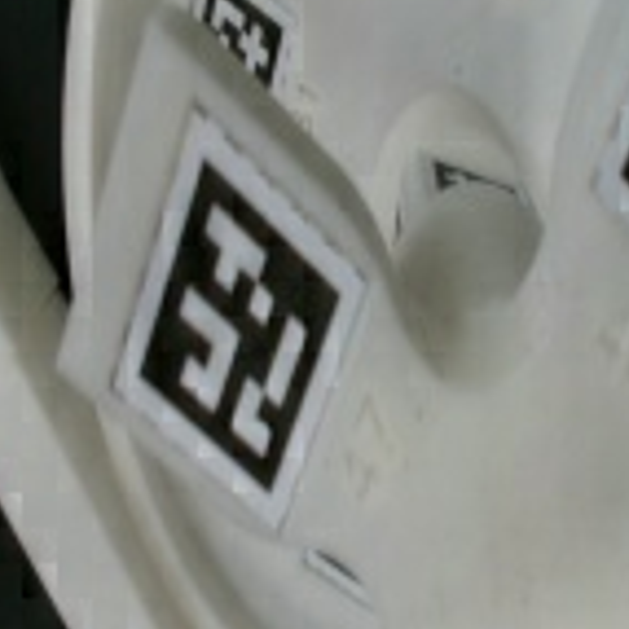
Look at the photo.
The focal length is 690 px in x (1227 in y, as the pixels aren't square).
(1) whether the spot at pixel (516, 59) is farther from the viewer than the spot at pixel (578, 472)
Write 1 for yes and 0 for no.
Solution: 1
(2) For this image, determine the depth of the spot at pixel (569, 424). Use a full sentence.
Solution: The distance between the camera and the spot at pixel (569, 424) comes out to 9.2 cm.
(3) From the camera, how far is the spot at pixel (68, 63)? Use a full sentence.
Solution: From the viewpoint of this photo, the spot at pixel (68, 63) is 19.0 cm away.
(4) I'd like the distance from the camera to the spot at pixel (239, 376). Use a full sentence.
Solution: The distance from the camera to the spot at pixel (239, 376) is 9.4 cm.
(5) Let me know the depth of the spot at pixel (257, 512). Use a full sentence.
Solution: Judging by eye, the spot at pixel (257, 512) is 9.8 cm from the camera.
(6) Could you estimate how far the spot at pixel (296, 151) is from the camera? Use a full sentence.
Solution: The range from the camera to the spot at pixel (296, 151) is 9.0 cm.
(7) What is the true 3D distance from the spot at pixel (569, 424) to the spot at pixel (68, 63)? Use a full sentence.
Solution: distance from the spot at pixel (569, 424) to the spot at pixel (68, 63) is roughly 14.6 cm
